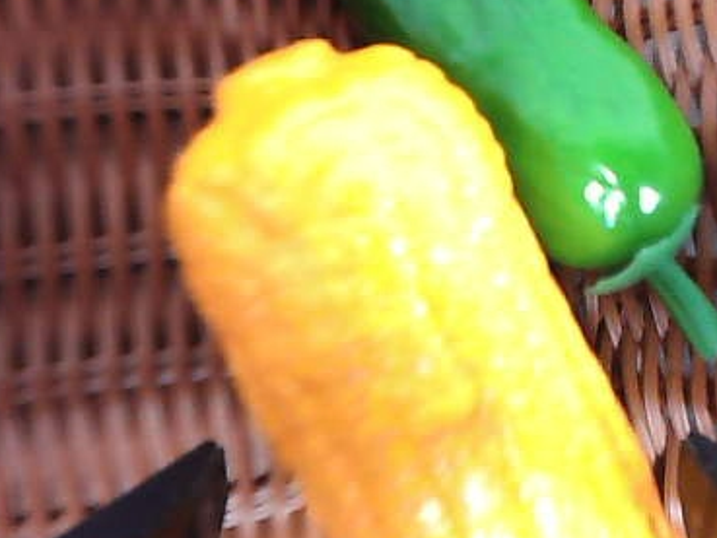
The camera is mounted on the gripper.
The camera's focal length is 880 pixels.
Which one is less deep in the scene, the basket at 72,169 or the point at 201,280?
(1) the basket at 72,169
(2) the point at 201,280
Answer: (2)
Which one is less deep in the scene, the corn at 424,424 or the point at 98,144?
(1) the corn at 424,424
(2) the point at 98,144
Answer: (1)
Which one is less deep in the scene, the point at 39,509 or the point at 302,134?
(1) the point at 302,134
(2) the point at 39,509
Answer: (1)
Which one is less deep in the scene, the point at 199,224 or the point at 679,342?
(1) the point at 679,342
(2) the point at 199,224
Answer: (2)
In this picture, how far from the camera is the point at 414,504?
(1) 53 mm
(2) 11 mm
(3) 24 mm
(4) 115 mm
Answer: (4)
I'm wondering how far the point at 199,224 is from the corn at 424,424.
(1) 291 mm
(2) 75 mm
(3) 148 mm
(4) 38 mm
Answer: (4)
